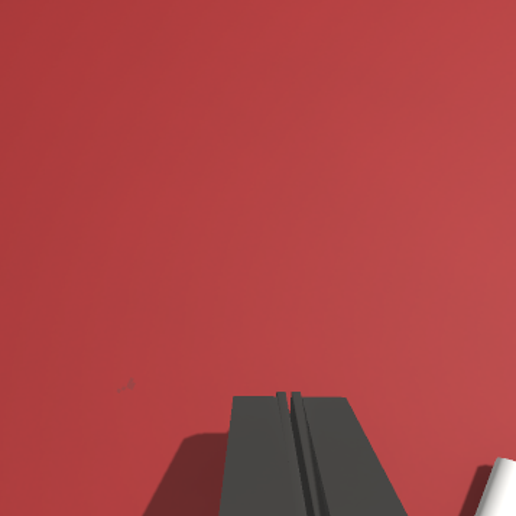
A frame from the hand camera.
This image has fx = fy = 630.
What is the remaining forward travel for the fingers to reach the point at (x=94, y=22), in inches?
Approximately 3.1 inches.
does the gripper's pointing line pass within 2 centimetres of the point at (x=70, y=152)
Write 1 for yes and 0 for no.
0
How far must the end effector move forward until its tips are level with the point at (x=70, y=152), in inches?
Approximately 2.0 inches.
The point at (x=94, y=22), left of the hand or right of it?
Left.
